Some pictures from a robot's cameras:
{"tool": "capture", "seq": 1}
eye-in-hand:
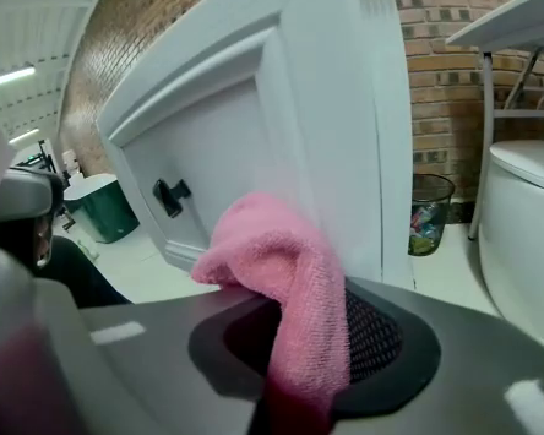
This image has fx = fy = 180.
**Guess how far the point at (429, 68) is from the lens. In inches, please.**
13.7

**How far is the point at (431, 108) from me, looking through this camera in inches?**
16.6

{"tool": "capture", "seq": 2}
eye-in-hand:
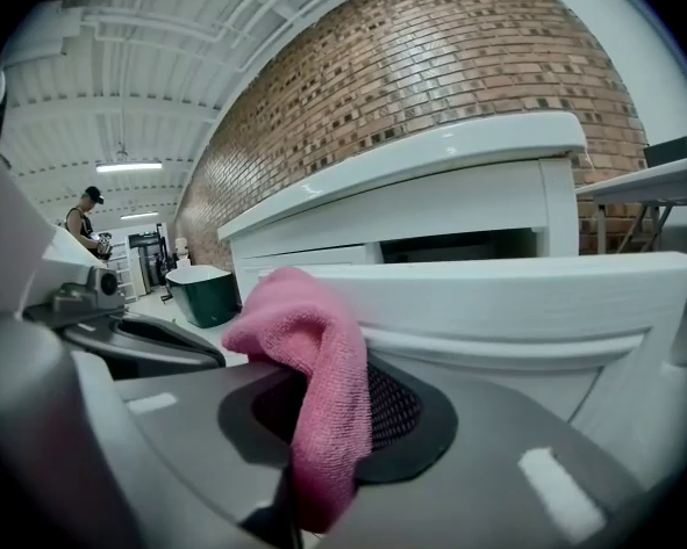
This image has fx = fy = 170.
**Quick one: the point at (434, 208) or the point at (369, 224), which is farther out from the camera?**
point at (369, 224)

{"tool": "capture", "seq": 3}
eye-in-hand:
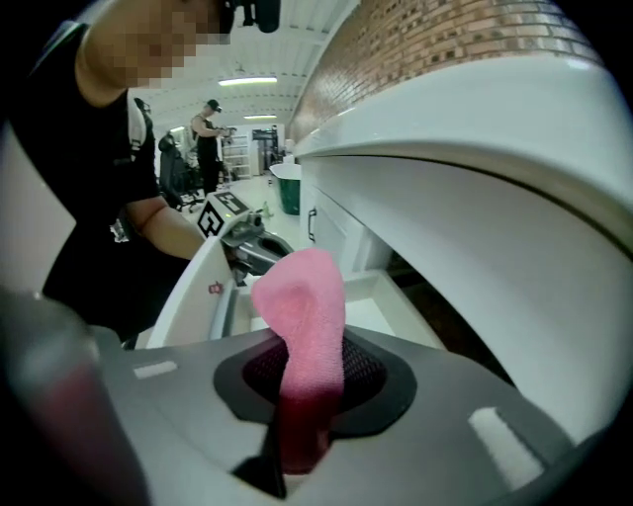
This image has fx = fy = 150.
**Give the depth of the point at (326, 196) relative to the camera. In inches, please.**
14.5

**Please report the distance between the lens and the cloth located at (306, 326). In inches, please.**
2.9

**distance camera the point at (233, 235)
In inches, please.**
8.3

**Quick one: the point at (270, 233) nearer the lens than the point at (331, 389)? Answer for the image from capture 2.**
No

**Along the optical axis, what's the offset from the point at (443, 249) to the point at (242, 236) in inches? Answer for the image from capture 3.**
5.0

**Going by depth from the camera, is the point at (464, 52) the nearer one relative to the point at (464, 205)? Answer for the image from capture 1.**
Yes

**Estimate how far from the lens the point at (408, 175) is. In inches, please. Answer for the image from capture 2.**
9.2

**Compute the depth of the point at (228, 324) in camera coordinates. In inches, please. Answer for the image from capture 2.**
67.5

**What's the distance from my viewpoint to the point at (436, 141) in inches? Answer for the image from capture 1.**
18.7

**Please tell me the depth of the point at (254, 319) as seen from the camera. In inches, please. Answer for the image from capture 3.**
8.0

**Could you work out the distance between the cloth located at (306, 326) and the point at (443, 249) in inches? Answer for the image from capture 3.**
4.4

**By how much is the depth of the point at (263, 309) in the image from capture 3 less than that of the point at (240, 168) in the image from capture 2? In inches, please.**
50.4

